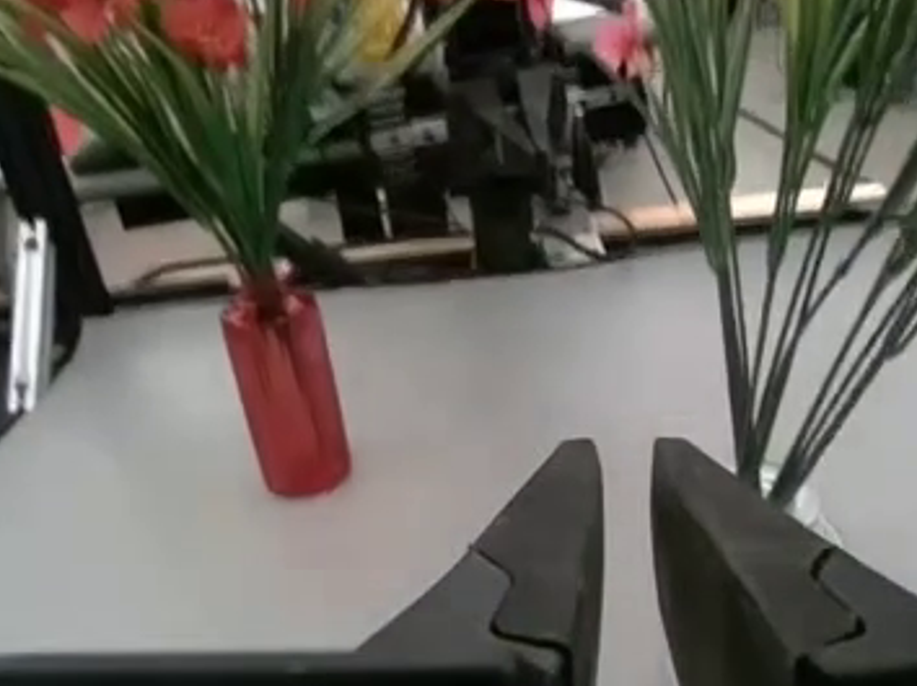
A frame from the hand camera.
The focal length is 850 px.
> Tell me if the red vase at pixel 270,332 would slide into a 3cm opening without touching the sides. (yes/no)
No.
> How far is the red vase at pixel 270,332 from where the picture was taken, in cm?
The camera is 44.5cm from the red vase at pixel 270,332.
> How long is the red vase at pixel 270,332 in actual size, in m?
It measures roughly 0.115m.
